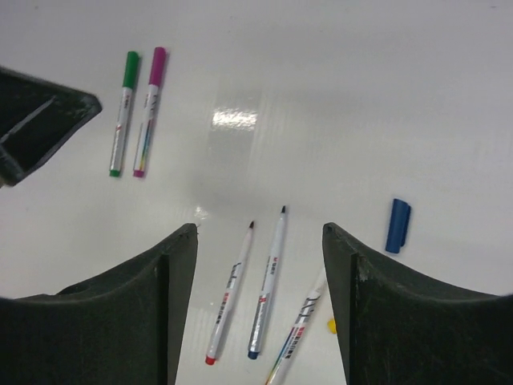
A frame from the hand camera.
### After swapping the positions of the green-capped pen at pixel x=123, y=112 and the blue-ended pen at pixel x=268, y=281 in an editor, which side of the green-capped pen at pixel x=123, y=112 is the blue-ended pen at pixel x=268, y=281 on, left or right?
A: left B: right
A

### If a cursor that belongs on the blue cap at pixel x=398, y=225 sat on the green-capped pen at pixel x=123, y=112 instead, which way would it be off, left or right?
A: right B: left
B

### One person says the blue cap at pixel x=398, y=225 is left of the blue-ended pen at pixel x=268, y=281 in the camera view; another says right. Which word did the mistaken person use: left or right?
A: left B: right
A

